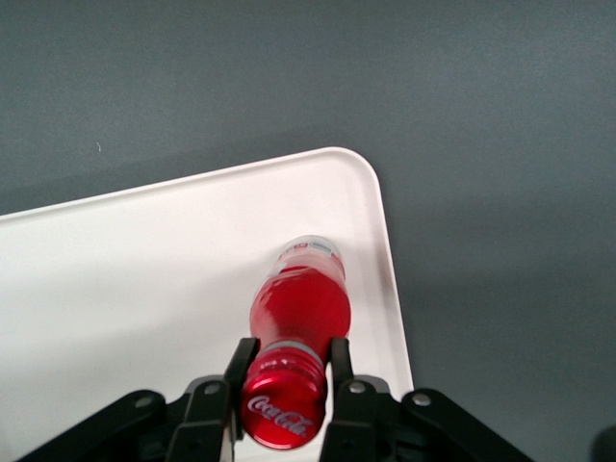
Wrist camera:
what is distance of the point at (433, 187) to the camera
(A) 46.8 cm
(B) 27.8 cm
B
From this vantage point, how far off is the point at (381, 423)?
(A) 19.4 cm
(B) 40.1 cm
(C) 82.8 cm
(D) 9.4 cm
D
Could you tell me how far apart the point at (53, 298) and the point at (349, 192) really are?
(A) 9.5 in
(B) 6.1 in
A
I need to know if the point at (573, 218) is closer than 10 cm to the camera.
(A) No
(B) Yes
A
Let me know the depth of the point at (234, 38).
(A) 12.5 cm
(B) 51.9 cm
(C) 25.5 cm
C
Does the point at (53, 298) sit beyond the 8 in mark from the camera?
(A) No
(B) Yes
B
